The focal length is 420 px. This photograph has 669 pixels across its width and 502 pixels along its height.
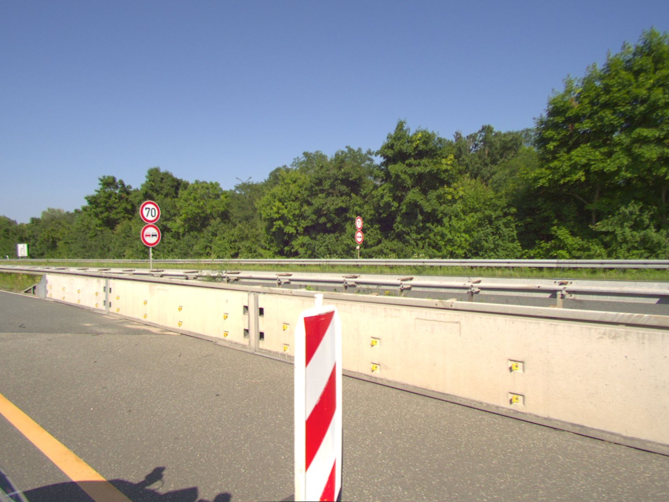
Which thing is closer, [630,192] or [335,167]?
[630,192]

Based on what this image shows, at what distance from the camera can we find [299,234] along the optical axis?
110ft

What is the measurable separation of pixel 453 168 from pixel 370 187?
5117 millimetres

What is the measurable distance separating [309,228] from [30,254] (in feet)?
198

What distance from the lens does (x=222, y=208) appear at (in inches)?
1537

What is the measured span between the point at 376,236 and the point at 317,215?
14.7ft

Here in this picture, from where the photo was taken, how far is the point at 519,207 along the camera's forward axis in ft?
74.2

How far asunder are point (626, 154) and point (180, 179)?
1631 inches

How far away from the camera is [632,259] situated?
53.8ft

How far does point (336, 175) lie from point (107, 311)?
20.5m

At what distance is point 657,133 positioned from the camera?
629 inches

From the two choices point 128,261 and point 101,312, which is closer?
point 101,312

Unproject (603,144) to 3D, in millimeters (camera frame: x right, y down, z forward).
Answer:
(11186, -4302, 18055)

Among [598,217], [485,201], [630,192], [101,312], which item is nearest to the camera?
[101,312]

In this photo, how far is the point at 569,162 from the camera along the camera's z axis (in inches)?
717

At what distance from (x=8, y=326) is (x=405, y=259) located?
1706 centimetres

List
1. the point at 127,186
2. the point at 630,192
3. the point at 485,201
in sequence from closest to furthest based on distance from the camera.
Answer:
1. the point at 630,192
2. the point at 485,201
3. the point at 127,186

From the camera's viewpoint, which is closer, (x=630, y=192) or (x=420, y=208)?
(x=630, y=192)

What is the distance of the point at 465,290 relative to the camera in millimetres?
7731

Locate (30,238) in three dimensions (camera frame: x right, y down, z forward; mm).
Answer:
(-52021, -2043, 68391)

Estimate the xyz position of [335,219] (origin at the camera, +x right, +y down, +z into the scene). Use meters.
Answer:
(0.01, -2.06, 28.48)

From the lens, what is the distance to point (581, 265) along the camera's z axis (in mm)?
17310

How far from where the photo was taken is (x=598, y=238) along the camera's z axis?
62.3 ft
